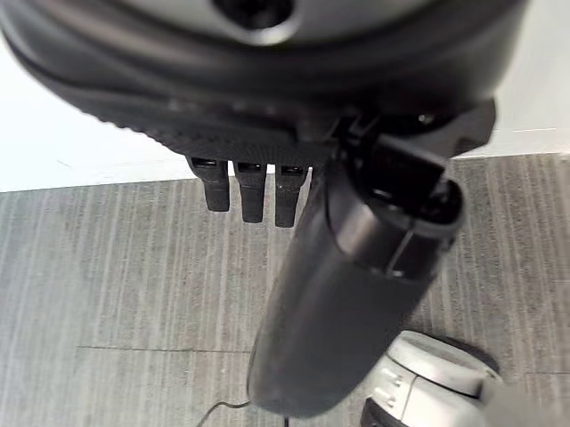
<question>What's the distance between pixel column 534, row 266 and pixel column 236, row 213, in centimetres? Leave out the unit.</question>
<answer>65.5</answer>
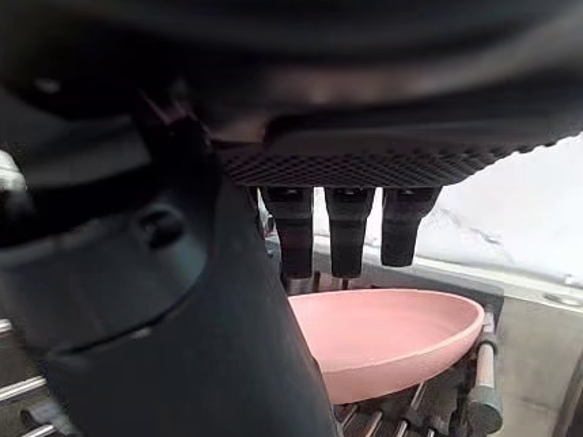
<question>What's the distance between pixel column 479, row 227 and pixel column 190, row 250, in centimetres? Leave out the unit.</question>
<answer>42.3</answer>
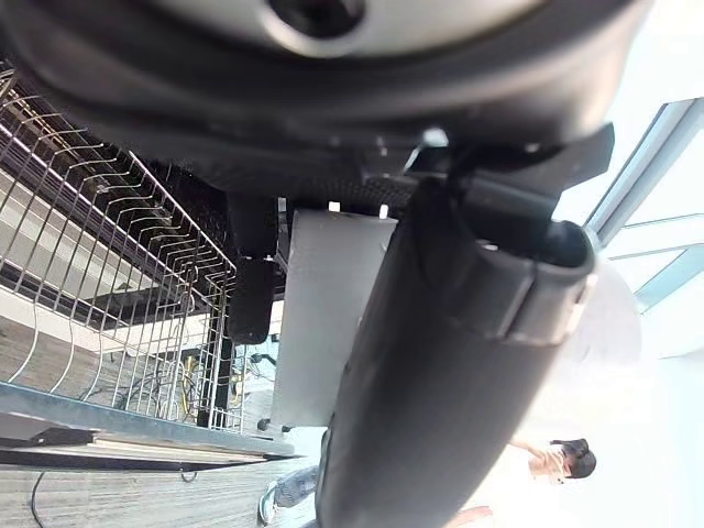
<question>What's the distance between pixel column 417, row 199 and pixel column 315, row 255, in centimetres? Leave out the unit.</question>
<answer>5.5</answer>
